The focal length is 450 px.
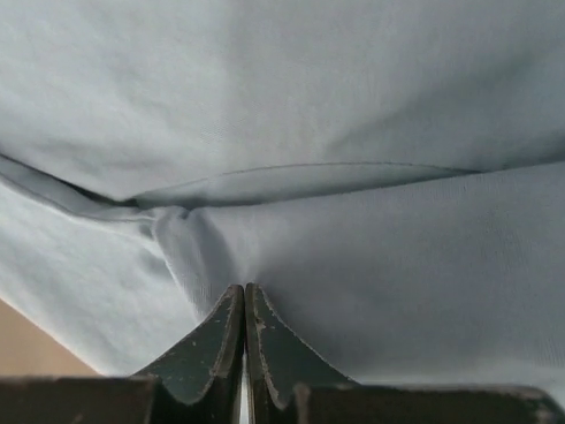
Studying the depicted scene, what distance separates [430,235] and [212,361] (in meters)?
0.078

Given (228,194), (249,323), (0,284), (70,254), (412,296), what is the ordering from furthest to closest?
1. (0,284)
2. (70,254)
3. (228,194)
4. (412,296)
5. (249,323)

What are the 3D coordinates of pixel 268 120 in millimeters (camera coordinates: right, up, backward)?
(-5, 30, -148)

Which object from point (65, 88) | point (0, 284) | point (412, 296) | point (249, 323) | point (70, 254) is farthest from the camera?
point (0, 284)

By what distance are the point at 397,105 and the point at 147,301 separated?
0.462ft

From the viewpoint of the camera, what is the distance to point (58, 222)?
219 millimetres

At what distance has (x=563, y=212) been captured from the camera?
0.116 meters

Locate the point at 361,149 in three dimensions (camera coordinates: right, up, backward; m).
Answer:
(0.023, 0.018, -0.135)

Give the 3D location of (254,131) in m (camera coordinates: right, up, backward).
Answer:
(-0.009, 0.027, -0.152)

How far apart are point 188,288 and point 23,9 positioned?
0.133m

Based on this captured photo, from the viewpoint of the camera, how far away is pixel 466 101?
117 mm

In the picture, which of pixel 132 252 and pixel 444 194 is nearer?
pixel 444 194

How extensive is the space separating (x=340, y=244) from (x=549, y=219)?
57mm

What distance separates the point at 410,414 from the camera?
3.3cm

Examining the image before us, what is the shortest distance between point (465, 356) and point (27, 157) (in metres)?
0.207

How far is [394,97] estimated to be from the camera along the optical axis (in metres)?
0.125

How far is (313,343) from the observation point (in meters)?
0.156

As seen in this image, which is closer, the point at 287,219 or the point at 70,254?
the point at 287,219

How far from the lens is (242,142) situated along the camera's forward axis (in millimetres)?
156

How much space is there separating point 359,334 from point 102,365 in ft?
0.469

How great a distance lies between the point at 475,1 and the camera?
0.108 metres

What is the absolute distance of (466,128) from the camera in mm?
119

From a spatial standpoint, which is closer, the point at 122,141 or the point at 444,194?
the point at 444,194
